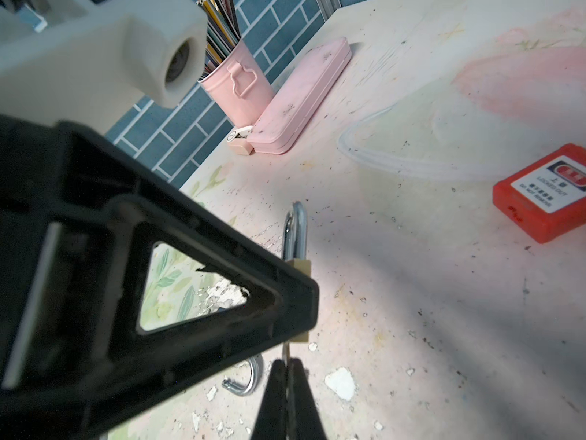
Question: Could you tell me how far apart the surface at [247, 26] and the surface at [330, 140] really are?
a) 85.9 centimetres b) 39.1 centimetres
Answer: b

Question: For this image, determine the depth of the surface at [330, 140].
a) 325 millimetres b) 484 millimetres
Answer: a

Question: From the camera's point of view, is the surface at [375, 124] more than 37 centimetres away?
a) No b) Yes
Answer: a

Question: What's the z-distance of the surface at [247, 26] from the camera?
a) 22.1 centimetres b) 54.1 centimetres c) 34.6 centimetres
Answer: b

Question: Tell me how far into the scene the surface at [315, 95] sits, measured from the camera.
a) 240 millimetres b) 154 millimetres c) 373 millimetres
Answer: c

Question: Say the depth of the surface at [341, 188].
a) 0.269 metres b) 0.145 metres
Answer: a

